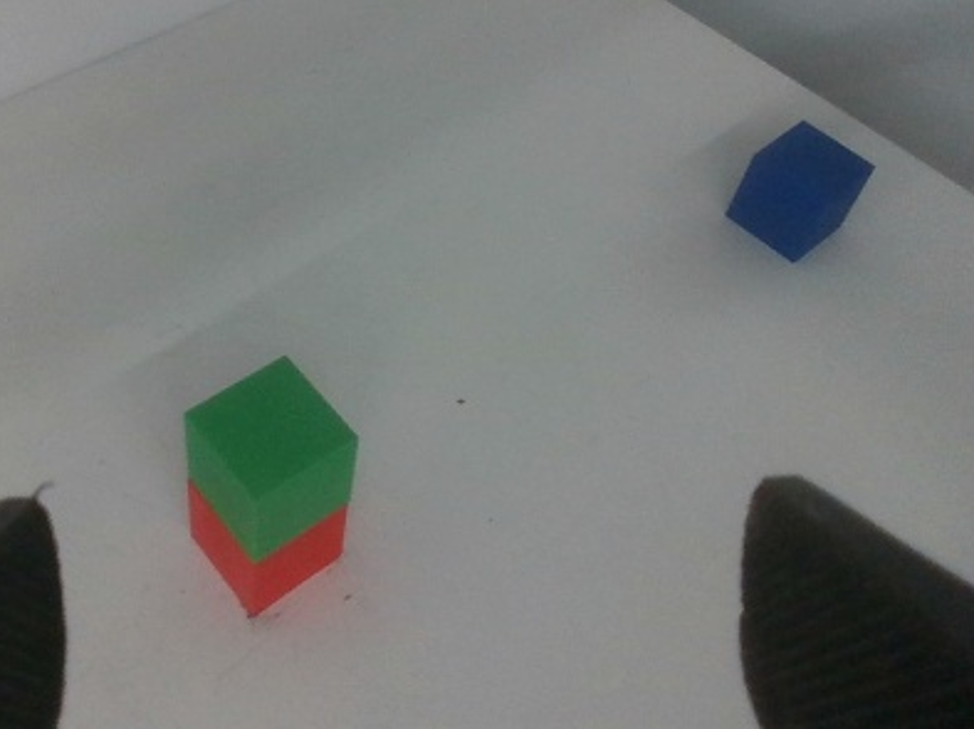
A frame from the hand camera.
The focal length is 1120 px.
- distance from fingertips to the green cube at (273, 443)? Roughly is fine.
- 32 cm
